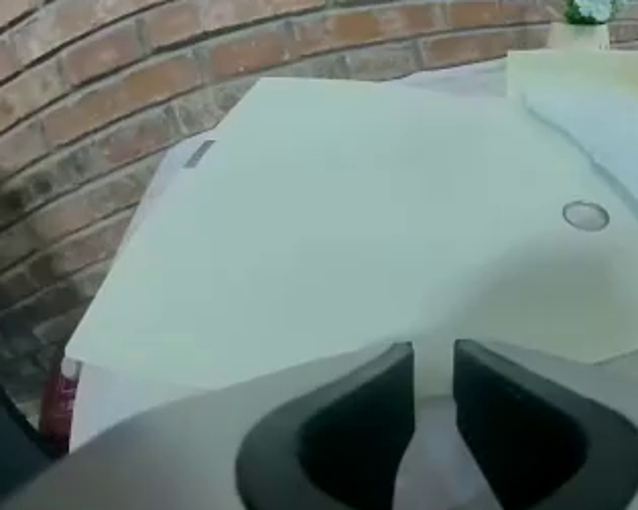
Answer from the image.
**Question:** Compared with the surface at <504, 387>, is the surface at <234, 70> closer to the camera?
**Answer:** no

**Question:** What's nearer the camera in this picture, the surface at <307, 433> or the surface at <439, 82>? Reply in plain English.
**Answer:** The surface at <307, 433> is nearer the lens.

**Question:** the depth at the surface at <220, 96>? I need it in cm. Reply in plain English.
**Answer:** About 39.5 centimeters from the camera.

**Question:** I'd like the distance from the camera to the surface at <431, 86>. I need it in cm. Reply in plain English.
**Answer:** Depth: 37.4 centimeters.

